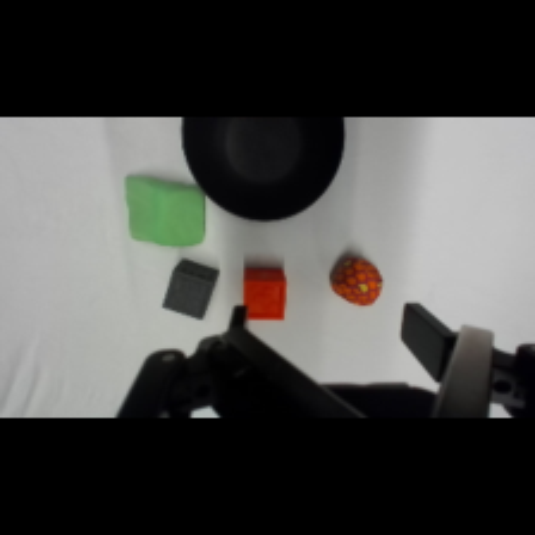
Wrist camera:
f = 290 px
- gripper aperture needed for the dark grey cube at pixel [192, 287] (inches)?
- Approximately 2.1 in.
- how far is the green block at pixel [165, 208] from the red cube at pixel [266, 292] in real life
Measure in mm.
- Roughly 162 mm.
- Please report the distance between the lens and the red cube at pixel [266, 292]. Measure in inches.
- It's about 15.0 in away.
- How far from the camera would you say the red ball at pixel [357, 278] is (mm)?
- It's 369 mm away.
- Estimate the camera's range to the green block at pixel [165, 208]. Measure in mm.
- 347 mm, roughly.
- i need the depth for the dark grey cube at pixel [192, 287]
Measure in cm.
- About 37.4 cm from the camera.
